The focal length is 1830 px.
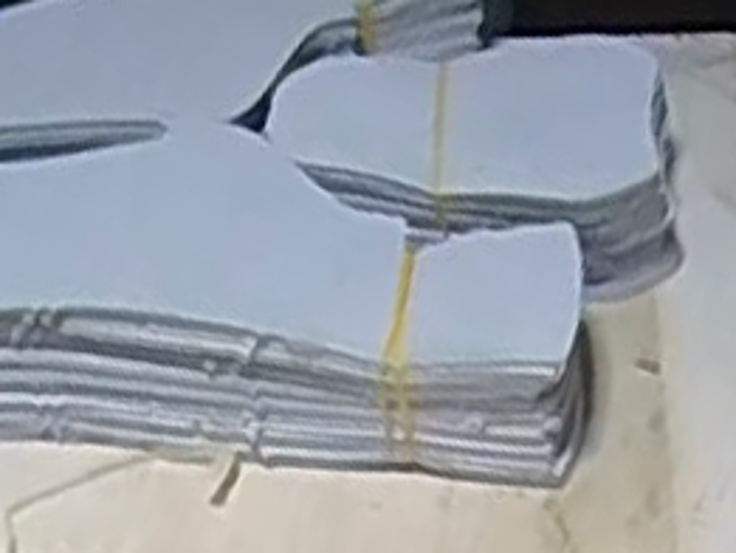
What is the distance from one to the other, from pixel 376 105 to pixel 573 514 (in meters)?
0.147

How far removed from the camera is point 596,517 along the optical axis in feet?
1.517

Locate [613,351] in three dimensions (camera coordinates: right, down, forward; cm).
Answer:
(6.8, 2.1, 51.4)

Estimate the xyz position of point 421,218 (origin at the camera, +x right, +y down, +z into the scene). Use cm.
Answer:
(1.5, -1.6, 51.3)

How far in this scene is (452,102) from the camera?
1.805 feet

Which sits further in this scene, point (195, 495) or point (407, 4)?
point (407, 4)

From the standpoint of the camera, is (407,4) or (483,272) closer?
(483,272)

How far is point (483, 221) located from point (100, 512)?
0.132m

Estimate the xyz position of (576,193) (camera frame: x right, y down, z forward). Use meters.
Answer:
(0.057, -0.023, 0.500)

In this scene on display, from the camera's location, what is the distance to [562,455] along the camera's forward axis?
1.544ft

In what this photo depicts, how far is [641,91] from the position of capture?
55.7 cm

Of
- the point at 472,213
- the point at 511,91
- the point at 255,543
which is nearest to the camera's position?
the point at 255,543

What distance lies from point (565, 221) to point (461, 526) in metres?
0.087

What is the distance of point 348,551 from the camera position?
459 millimetres

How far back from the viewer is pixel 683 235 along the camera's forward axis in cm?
54.9

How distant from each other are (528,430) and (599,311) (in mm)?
77

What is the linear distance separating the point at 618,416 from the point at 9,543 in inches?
6.47

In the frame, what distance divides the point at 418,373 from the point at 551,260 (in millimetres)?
50

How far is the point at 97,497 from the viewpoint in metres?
0.475

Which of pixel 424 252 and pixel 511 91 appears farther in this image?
pixel 511 91

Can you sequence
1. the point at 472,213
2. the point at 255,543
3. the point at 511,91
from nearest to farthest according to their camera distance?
the point at 255,543
the point at 472,213
the point at 511,91

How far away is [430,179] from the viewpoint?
1.693ft

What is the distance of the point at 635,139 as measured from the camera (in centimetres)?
52.5
